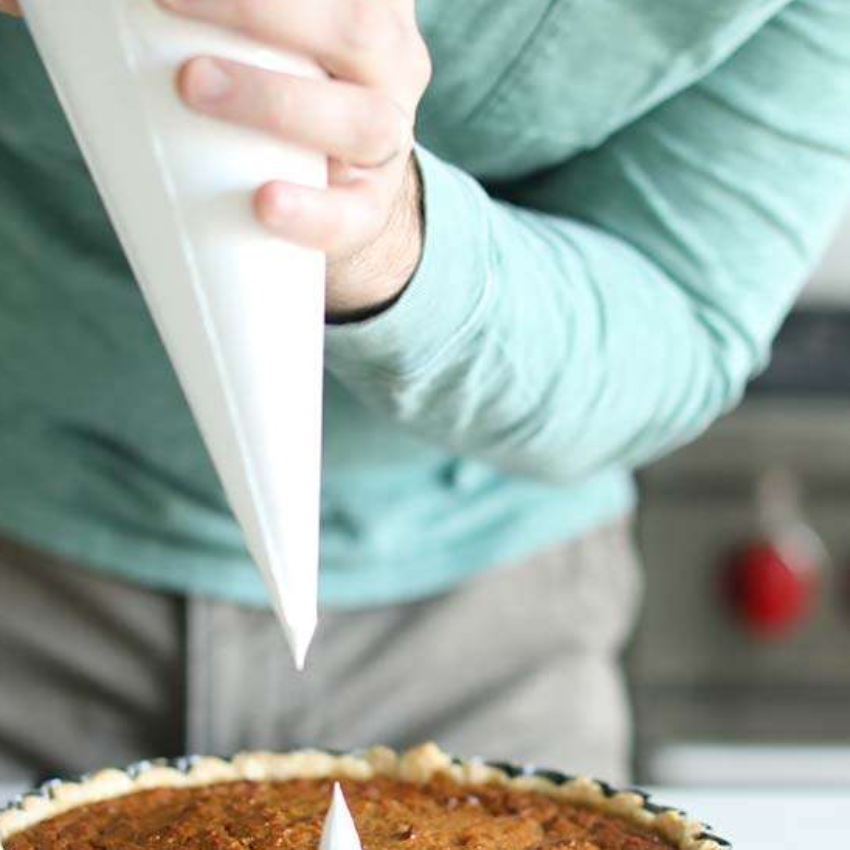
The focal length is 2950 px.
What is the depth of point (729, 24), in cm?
112.3
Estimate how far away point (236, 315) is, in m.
0.867
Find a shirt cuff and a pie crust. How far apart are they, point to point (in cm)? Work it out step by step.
Shirt cuff: at (428, 289), depth ≈ 101.8 cm
Pie crust: at (318, 762), depth ≈ 110.4 cm
Offset across the image ≈ 17.1 cm
Depth offset = 110.4 − 101.8 = 8.6 cm
Total distance = √(offset across the image² + depth offset²) = √(17.1² + 8.6²) = 19.1 cm
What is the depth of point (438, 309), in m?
1.033
